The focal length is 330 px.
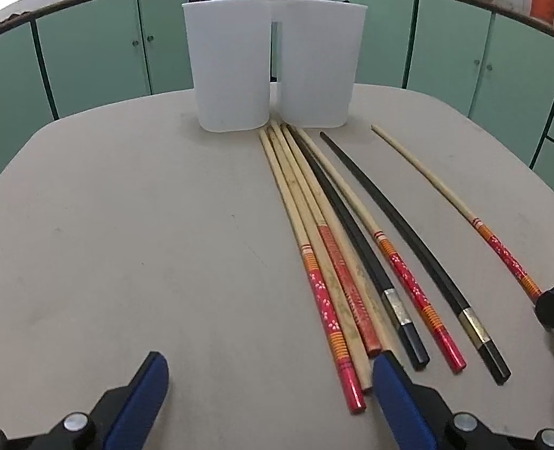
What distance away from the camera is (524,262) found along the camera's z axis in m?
0.170

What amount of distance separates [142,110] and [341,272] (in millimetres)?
318

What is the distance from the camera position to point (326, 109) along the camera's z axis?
29.0 centimetres

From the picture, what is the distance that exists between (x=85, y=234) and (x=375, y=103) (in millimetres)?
343

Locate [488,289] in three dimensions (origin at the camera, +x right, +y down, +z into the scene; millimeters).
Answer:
(118, 32, 154)

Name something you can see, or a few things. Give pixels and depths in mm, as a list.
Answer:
- beige table (81, 271): 163 mm
- white two-compartment holder (316, 66): 261 mm

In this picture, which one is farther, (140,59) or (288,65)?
(140,59)

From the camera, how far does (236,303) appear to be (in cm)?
14.8

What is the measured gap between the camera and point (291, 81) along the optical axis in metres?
0.273

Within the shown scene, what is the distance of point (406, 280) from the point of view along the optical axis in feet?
0.508

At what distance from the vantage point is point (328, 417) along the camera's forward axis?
106 millimetres

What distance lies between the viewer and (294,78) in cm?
27.1

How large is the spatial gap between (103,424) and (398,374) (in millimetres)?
89

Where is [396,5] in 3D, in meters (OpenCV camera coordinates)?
(0.574, -1.106, 1.284)

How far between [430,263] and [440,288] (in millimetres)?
16

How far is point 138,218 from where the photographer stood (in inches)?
7.80

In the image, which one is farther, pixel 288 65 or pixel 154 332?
pixel 288 65

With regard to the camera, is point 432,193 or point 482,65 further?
point 482,65
